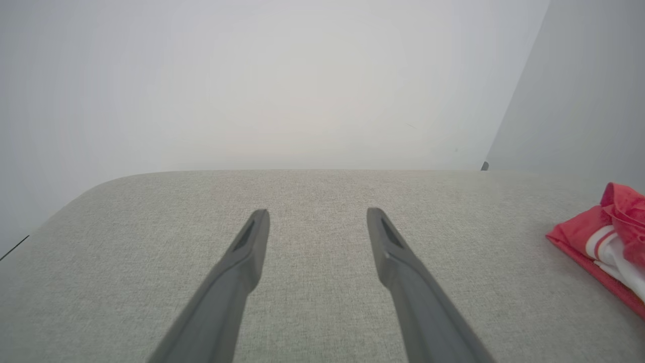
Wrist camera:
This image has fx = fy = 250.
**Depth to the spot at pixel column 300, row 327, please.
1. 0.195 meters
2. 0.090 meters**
1

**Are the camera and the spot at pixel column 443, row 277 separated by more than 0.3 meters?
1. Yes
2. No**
2

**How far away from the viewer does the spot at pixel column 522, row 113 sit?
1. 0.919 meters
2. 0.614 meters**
2

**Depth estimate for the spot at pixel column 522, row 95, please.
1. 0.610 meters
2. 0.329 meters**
1

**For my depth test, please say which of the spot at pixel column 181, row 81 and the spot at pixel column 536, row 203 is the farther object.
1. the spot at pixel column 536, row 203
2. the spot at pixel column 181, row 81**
2

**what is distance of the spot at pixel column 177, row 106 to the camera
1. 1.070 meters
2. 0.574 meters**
2

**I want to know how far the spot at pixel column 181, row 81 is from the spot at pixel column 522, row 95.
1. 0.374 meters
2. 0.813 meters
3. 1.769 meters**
2

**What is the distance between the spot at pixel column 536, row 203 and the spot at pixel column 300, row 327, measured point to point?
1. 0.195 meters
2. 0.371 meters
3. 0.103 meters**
2

